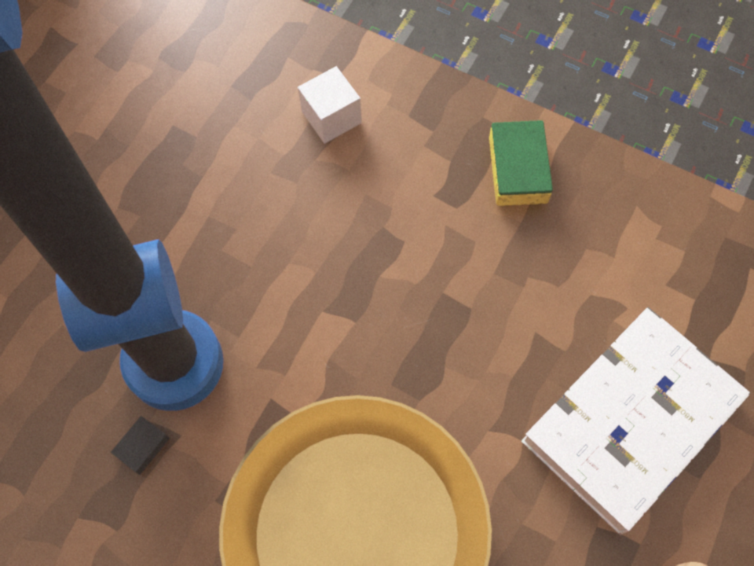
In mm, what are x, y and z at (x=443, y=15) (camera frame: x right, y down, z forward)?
(165, -663, 2195)

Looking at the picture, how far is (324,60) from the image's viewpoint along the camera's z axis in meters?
1.021

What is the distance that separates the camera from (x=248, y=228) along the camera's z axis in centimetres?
94.2

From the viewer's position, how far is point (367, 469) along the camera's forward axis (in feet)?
2.754

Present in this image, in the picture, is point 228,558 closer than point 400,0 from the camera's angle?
Yes

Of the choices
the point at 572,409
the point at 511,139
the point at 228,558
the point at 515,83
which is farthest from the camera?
the point at 515,83

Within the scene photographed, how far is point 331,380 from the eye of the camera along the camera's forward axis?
0.877 m

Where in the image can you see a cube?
(330, 104)

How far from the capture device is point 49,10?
105.4 centimetres

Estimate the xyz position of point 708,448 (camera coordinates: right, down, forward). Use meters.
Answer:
(0.316, 0.158, 0.845)

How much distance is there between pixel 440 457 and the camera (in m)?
0.826

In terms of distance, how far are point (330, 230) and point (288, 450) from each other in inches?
9.43

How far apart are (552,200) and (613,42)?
53.57 inches

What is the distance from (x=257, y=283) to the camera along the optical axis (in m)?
0.918

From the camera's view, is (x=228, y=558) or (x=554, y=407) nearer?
(x=228, y=558)

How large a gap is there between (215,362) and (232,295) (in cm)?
8.8

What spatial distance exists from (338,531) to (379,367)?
0.536ft

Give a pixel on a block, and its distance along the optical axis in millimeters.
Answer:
[140,445], 840 millimeters

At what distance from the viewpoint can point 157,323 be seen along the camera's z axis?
68.9 cm
